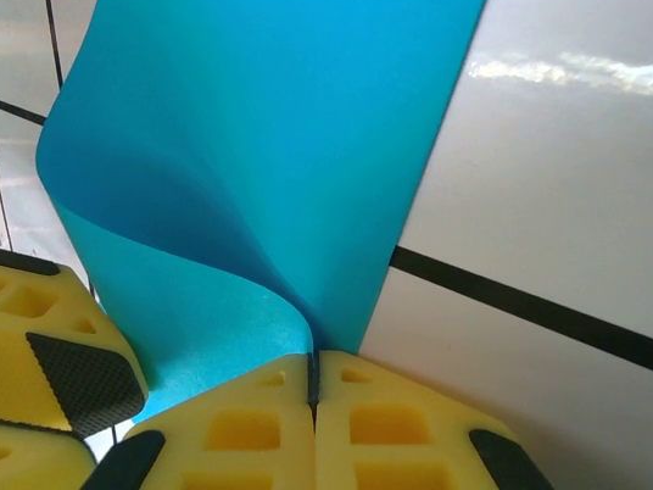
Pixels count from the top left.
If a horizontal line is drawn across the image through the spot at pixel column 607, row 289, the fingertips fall below it.
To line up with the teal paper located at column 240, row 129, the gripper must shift left.
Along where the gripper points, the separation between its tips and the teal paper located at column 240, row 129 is 0.8 inches.
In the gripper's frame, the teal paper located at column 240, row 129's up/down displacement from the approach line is 1.7 inches up.
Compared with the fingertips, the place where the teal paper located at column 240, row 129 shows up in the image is higher.
